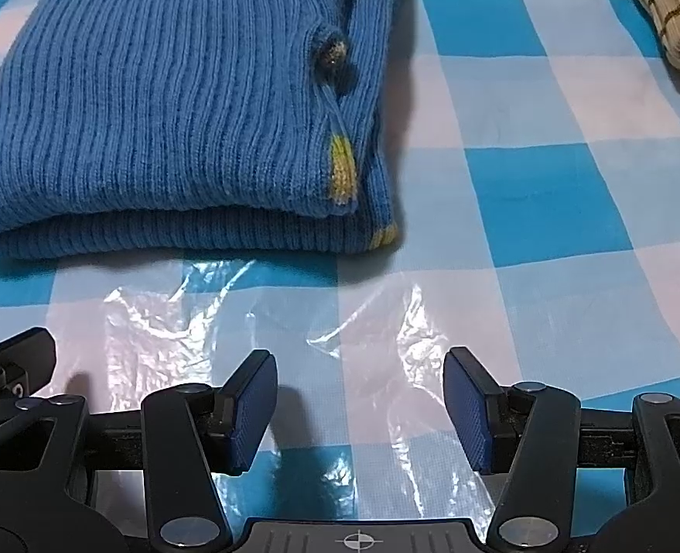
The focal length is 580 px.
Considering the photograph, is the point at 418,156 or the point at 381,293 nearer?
the point at 381,293

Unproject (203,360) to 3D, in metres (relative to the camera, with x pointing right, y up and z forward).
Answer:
(-0.045, -0.028, 0.186)

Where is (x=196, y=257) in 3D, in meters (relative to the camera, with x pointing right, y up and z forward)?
(-0.052, 0.006, 0.204)

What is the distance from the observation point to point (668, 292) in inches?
7.18

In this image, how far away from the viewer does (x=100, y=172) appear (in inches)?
7.15

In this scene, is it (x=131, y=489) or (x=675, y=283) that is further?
(x=675, y=283)

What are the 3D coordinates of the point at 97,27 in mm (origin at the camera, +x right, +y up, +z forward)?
(-98, 97, 201)

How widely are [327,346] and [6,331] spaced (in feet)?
0.407

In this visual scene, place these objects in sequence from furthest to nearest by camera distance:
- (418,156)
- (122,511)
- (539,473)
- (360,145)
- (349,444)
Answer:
(418,156) > (360,145) > (349,444) > (122,511) > (539,473)

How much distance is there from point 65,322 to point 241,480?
0.295 ft

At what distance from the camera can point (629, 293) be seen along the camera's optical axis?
184 mm

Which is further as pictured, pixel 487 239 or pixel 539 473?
pixel 487 239

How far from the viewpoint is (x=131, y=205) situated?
186 mm

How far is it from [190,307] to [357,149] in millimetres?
79

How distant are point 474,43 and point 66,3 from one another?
0.633 feet

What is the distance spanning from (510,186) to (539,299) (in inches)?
2.00

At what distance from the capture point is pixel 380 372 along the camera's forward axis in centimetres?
18.0

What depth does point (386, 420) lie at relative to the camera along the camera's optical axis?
17.1cm

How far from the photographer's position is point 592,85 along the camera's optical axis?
0.798 feet

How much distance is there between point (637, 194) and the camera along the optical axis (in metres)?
0.208

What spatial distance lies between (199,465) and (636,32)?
30.4 cm

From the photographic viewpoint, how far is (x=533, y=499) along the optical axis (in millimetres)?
63

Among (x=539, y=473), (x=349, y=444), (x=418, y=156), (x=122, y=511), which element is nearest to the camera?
(x=539, y=473)
